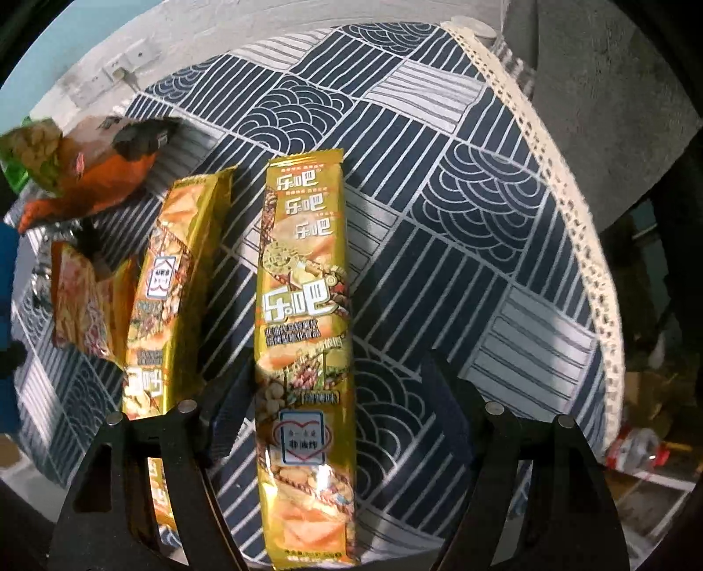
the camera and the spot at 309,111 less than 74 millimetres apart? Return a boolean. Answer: false
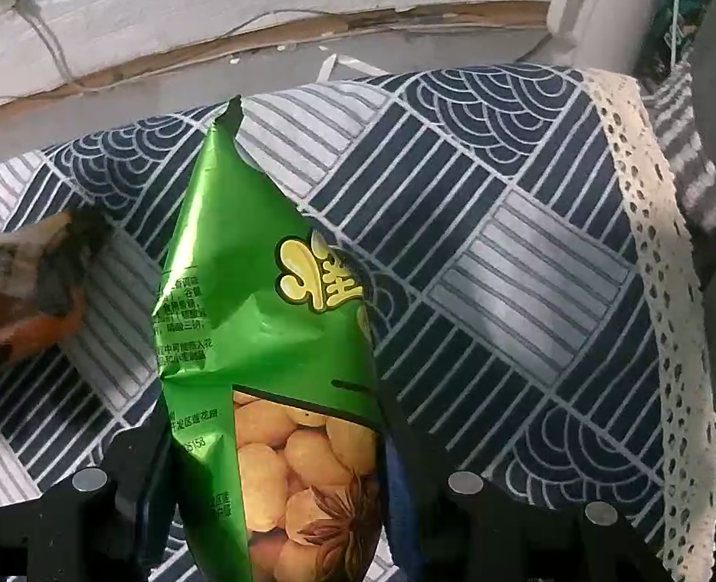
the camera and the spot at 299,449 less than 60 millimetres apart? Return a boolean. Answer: false
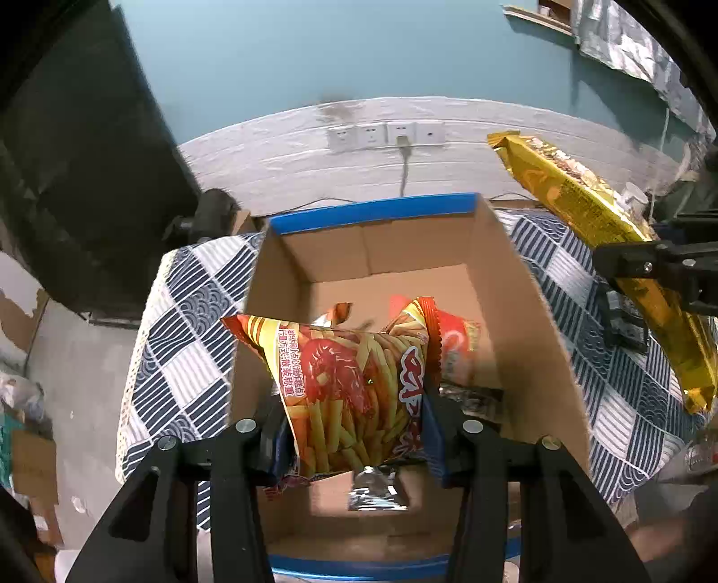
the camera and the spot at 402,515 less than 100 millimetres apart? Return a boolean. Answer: false
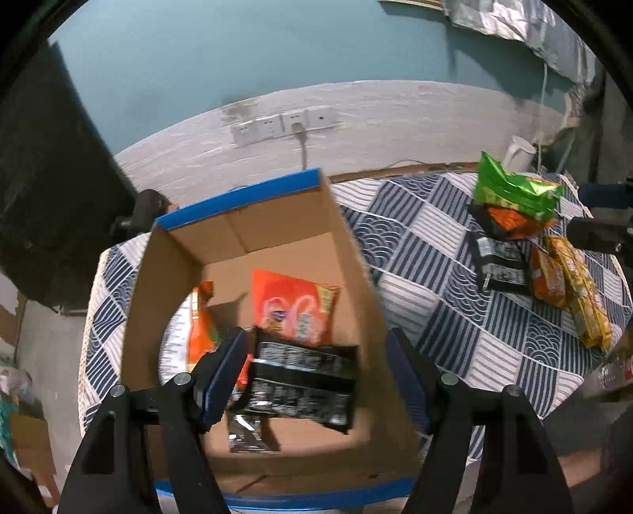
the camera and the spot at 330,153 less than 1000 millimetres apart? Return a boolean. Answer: true
